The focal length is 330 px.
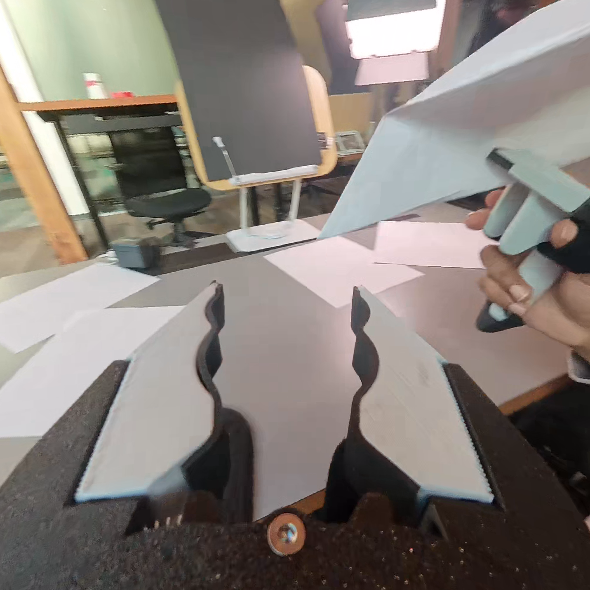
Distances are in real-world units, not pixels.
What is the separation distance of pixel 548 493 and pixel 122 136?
9.000 feet

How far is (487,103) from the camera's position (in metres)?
0.20

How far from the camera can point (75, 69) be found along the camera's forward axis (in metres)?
3.23

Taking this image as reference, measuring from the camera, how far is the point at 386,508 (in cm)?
5.6

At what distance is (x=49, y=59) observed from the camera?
3.12m

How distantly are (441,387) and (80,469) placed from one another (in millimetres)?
83

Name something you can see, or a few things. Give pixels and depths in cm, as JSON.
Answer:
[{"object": "tabletop", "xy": [282, 356], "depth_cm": 46.9}]

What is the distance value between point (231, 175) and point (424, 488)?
0.77 meters

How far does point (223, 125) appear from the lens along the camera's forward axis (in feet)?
2.45

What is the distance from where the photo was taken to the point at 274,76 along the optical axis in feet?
2.59

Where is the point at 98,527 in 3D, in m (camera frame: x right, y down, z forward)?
(-0.033, 0.040, 0.053)

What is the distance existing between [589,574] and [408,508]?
1.07 inches

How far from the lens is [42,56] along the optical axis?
3097mm

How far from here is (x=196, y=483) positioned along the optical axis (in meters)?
0.06

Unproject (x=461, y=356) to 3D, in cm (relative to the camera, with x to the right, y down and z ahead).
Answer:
(22.7, 8.7, 44.9)
